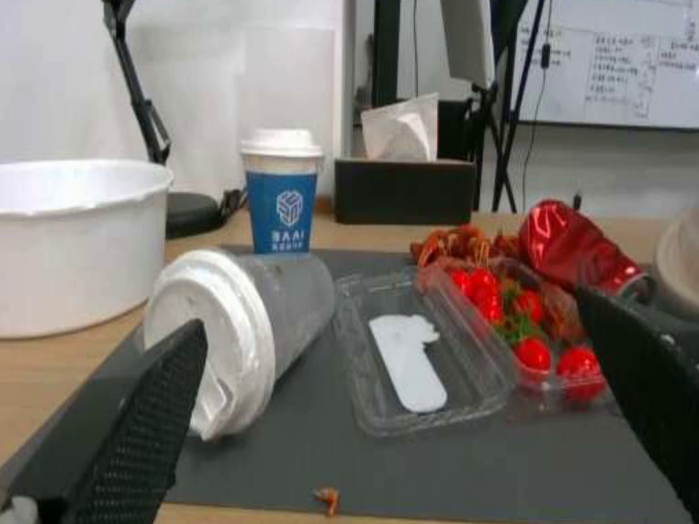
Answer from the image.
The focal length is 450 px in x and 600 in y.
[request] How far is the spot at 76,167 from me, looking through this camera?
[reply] 0.54m
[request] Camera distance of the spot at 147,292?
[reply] 0.45m
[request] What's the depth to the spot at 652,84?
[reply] 2.38m
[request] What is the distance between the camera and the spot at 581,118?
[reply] 2.41m
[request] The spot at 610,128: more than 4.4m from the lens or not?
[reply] no
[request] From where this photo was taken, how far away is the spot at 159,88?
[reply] 0.81m
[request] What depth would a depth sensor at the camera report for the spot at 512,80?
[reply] 2.20m
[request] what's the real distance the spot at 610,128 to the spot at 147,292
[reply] 2.62m
